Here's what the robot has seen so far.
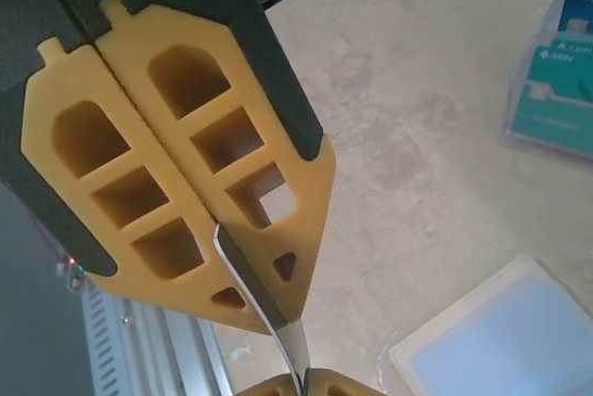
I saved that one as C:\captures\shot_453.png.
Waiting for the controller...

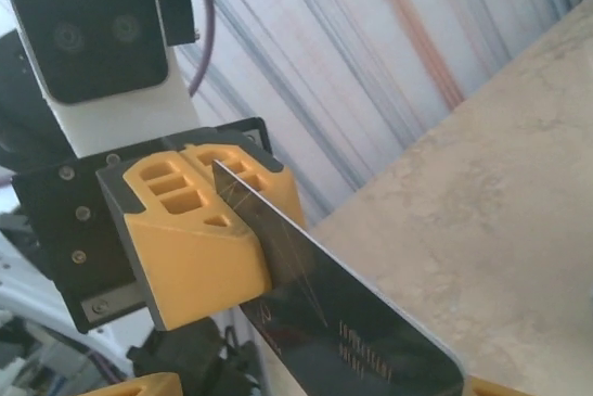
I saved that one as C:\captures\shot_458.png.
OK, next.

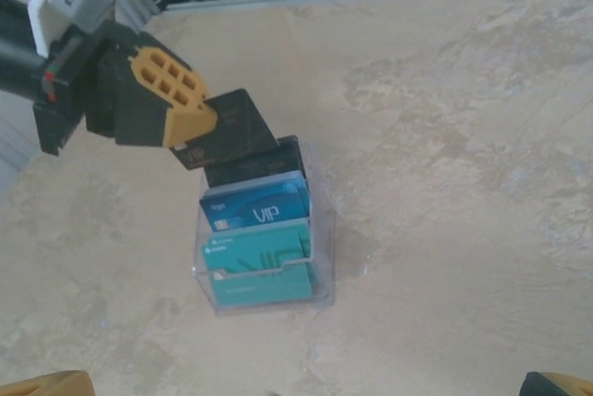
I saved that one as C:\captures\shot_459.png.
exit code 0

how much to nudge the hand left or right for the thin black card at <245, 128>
4.6 cm to the left.
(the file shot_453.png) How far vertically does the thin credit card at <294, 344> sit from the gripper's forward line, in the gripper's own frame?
1.3 cm up.
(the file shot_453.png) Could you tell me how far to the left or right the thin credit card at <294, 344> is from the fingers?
I'd say 0.3 cm to the left.
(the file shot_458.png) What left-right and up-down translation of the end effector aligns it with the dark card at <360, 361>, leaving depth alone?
I'd say 1.0 cm to the right and 1.7 cm up.
